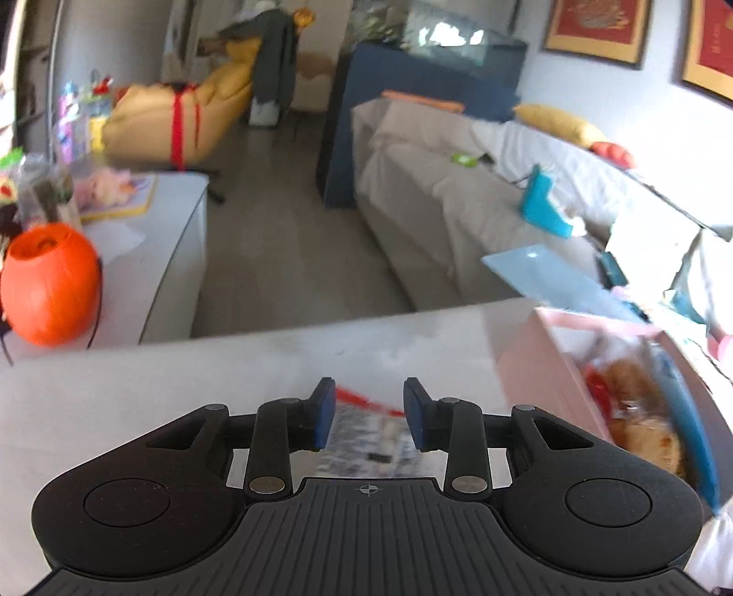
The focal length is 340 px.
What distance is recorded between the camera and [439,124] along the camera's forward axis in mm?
1405

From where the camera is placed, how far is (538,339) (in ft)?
0.696

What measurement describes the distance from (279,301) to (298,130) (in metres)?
2.609

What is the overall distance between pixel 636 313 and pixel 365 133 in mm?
1323

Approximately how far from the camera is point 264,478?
0.062 m

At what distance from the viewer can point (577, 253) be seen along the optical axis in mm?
794

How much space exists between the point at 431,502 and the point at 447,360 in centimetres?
20.7

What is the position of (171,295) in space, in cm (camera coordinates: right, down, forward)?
(-32.9, -1.2, 50.8)

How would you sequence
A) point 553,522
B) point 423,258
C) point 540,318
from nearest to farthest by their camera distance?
point 553,522, point 540,318, point 423,258

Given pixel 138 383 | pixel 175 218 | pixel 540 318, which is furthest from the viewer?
pixel 175 218

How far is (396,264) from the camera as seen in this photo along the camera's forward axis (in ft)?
4.156

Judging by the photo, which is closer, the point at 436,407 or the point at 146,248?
the point at 436,407

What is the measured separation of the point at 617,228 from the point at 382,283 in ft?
2.835

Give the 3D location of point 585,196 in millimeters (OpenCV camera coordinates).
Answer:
(821, -400, 1058)

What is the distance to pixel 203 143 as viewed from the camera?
51.99 inches

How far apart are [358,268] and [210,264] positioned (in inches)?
22.78

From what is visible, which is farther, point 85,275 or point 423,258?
point 423,258

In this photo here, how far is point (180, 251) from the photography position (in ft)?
1.832

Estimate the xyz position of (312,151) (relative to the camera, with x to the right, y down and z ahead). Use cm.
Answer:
(-45.8, -126.2, 265.0)

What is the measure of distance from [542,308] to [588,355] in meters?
0.071

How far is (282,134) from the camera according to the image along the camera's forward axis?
3078 millimetres

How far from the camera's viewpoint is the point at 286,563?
41 millimetres
